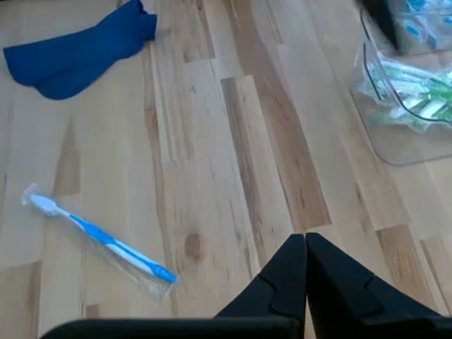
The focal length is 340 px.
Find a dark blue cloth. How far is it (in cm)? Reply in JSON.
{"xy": [58, 63], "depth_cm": 44.4}
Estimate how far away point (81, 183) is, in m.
0.385
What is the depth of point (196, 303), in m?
0.335
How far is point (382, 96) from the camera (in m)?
0.424
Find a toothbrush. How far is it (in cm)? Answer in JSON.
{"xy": [132, 256], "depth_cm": 34.8}
